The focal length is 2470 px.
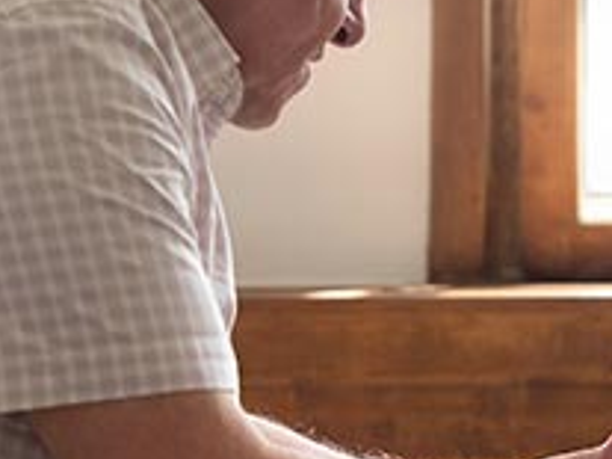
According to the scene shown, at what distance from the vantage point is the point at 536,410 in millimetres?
2636

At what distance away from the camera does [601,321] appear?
2635 millimetres

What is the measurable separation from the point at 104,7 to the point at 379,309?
1.22 m

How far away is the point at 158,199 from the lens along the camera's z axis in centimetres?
140

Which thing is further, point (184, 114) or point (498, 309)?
point (498, 309)

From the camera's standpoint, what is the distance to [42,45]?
1.41m

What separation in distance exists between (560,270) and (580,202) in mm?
82

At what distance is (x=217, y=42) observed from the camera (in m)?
1.60

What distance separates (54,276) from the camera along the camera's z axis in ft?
4.52

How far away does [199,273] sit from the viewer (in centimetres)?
142

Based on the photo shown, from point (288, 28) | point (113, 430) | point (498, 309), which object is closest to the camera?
point (113, 430)

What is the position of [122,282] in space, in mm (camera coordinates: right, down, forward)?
(-101, 30, 1376)

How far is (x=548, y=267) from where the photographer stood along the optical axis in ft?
9.16

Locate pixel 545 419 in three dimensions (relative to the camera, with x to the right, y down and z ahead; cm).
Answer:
(26, 20, 264)

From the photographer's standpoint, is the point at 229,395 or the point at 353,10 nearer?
the point at 229,395

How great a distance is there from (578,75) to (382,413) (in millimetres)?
446

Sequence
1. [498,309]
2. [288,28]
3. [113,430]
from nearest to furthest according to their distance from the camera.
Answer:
[113,430] → [288,28] → [498,309]

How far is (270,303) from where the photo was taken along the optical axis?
2.63 meters

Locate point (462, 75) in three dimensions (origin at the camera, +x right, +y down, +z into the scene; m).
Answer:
(0.17, -0.17, 2.72)

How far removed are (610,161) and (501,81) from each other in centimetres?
17

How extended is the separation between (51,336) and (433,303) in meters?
1.29

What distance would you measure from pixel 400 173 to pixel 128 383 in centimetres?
140

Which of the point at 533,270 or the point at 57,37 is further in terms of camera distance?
the point at 533,270
